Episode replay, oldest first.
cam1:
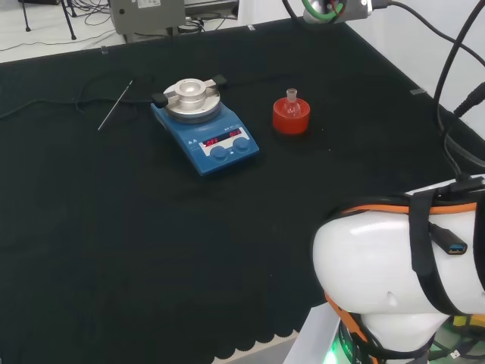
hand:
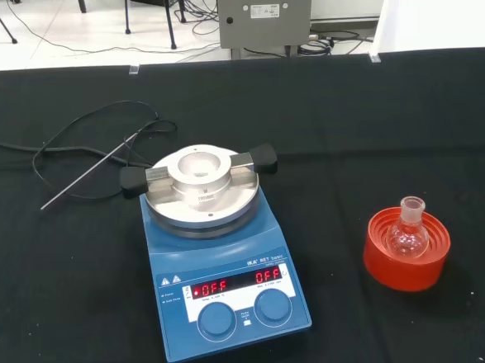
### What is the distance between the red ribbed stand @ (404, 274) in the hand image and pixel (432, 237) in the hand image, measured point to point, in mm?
61 mm or so.

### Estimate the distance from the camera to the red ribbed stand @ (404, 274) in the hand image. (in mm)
It's roughly 588 mm from the lens.

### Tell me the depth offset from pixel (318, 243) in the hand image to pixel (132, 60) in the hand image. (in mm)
1969 mm more distance.

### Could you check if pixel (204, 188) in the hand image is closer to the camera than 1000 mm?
yes

